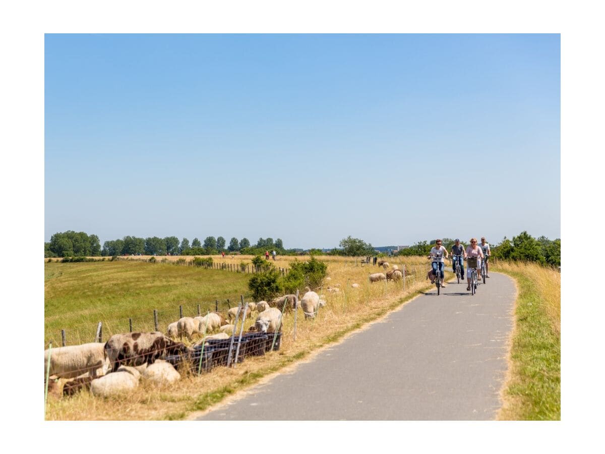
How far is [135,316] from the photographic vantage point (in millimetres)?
42125

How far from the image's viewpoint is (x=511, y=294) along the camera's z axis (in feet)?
73.3

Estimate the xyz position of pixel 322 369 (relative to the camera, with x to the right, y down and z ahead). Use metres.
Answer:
(0.37, 2.57, 10.43)

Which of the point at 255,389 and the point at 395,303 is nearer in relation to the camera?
the point at 255,389

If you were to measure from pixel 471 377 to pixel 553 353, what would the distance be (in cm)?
237

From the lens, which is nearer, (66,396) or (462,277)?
(66,396)

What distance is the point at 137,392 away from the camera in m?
8.66

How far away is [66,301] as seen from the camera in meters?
57.2

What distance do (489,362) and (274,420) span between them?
16.1 feet

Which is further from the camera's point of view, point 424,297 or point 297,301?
point 424,297

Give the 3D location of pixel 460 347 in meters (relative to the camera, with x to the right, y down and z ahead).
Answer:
(3.29, 2.51, 12.02)

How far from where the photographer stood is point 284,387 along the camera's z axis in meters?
9.07

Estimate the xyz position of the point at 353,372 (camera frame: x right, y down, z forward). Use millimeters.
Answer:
(880, 2525, 10016)

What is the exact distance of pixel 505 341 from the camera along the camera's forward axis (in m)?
12.5

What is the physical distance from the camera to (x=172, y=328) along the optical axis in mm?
21266

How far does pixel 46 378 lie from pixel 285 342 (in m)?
5.08

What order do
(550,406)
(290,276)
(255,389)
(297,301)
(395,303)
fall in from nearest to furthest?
(550,406), (255,389), (297,301), (395,303), (290,276)

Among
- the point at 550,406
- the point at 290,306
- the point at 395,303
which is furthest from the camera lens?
the point at 290,306

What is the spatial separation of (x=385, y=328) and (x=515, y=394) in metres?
6.90

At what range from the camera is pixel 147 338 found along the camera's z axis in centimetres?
1062

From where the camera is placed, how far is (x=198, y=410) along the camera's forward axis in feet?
26.1

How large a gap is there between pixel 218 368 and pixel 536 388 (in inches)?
210

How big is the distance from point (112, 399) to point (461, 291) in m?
18.0
